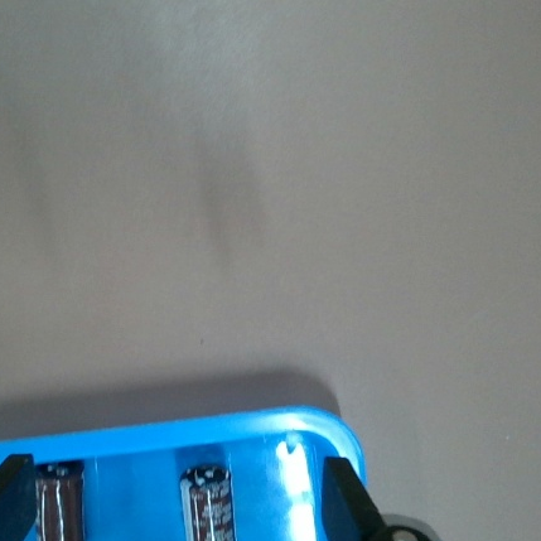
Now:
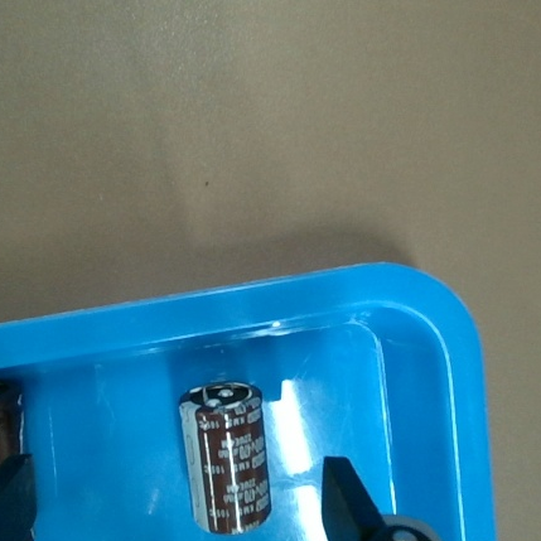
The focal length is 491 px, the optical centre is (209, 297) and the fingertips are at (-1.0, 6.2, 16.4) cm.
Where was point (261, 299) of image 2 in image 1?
[231, 425]
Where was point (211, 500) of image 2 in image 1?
out of view
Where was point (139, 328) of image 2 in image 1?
[156, 438]
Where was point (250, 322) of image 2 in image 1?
[225, 437]
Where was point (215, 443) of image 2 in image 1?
[200, 507]
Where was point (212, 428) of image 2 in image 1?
[199, 498]
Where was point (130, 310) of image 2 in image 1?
[150, 428]
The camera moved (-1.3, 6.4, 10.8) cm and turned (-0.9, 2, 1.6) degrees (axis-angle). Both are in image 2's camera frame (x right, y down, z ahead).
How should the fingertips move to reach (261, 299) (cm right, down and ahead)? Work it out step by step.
In image 1: (231, 425)
Lens distortion: small
Without the rotation = (231, 425) rotated by (0.9, -2, -1.6) degrees = (217, 416)
Parallax in y = 416 - 299 = 117 px
Pixels from centre = 416 - 297 = 119 px
Depth = (focal length * move down - pixels from centre * move ahead) / parallax = (491 * 6.4 - 119 * 10.8) / 117 = (3142.4 - 1285.2) / 117 = 1857.2 / 117 = 15.9 cm
Right of the camera = (x - centre x) * depth / focal length = (261 - 209) * 15.9 / 491 = 1.7 cm
Down from the camera = (y - centre y) * depth / focal length = (299 - 297) * 15.9 / 491 = 0.1 cm
Offset = (right, down, depth) - fingertips = (1.7, 0.1, 15.9) - (-1.0, 6.2, 16.4) = (2.7, -6.1, -0.5) cm
Would the fingertips close on that exact spot? no
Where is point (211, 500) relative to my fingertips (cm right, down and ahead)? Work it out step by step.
In image 1: out of view, so can't triangulate
Estimated depth ≈ 16.7 cm
Right of the camera = (x - centre x) * depth / focal length = (211 - 209) * 16.7 / 491 = 0.1 cm
Down from the camera = (y - centre y) * depth / focal length = (500 - 297) * 16.7 / 491 = 6.9 cm
Offset = (right, down, depth) - fingertips = (0.1, 6.9, 16.7) - (-1.0, 6.2, 16.4) = (1.1, 0.7, 0.3) cm
Would the fingertips close on that exact spot? yes
